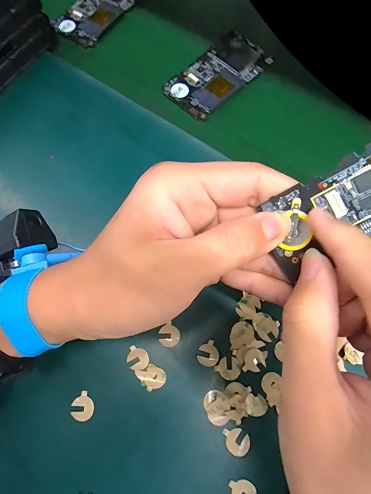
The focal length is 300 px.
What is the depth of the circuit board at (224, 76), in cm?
33.8
